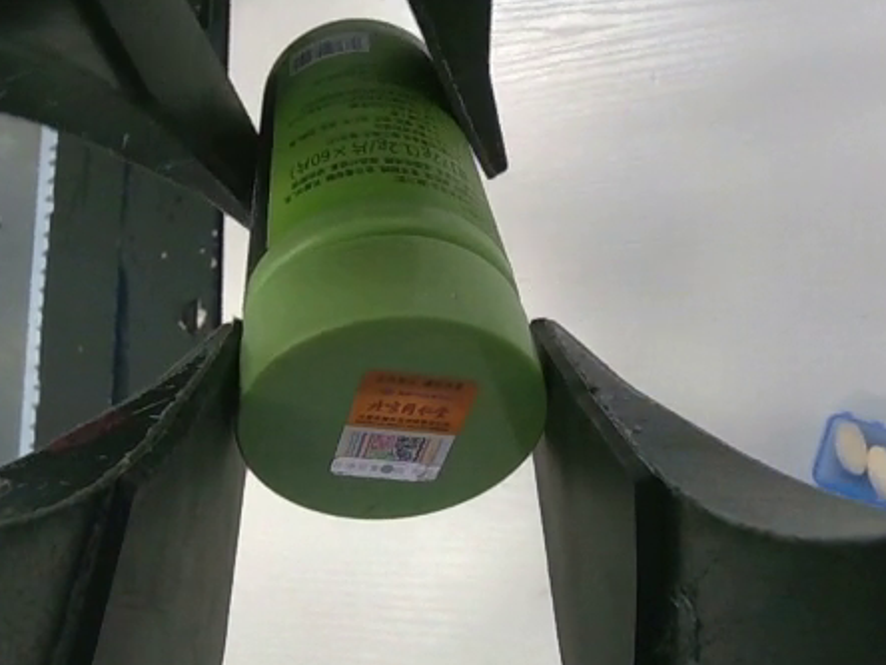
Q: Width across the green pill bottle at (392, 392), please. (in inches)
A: 1.7
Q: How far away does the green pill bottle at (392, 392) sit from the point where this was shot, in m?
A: 0.118
